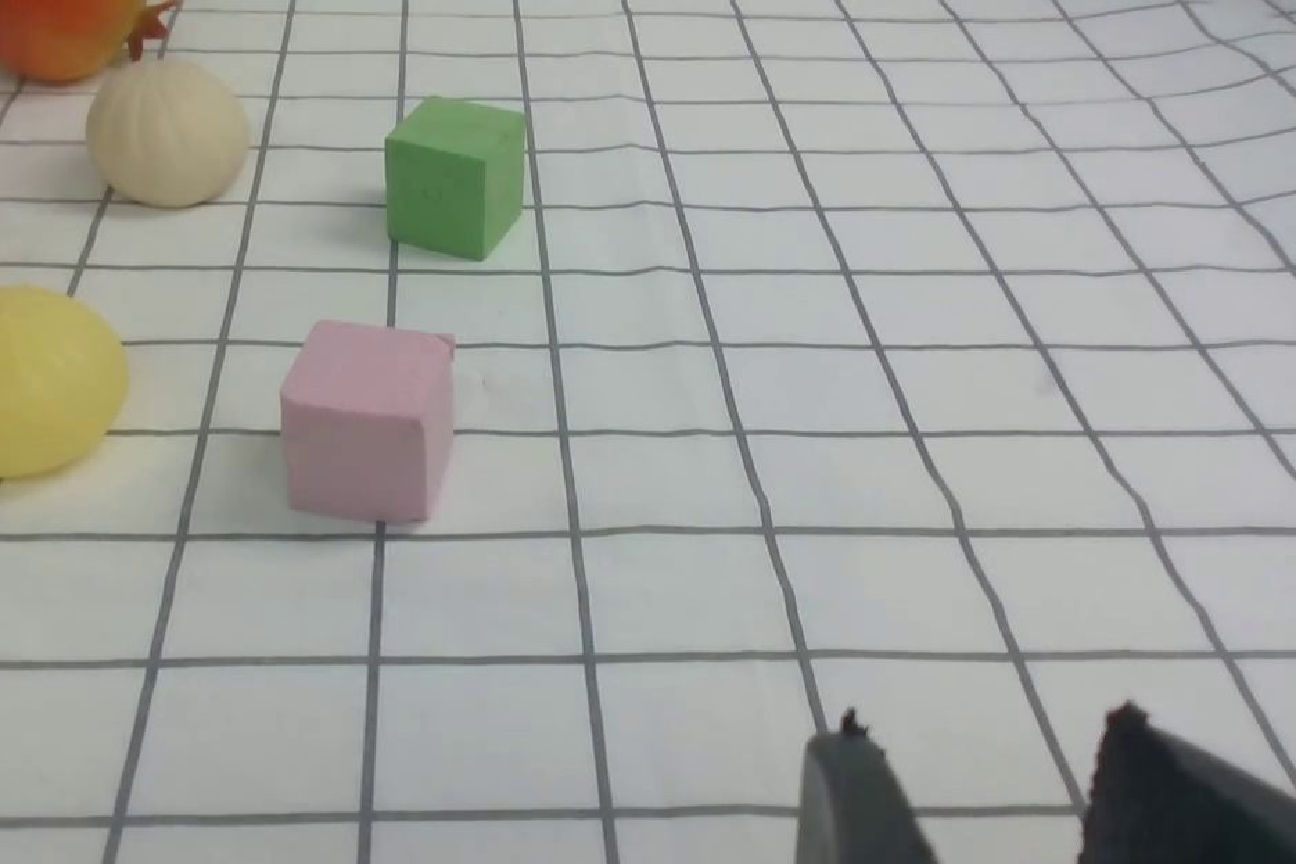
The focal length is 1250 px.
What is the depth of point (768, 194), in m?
0.427
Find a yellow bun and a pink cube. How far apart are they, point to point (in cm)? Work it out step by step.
Yellow bun: pixel (11, 383), depth ≈ 29.4 cm
Pink cube: pixel (369, 383), depth ≈ 29.2 cm
Difference in the image plane ≈ 8.3 cm
Depth difference = 29.4 − 29.2 = 0.2 cm
Total distance = √(difference in the image plane² + depth difference²) = √(8.3² + 0.2²) = 8.3 cm
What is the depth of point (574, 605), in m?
0.288
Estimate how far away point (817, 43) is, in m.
0.516
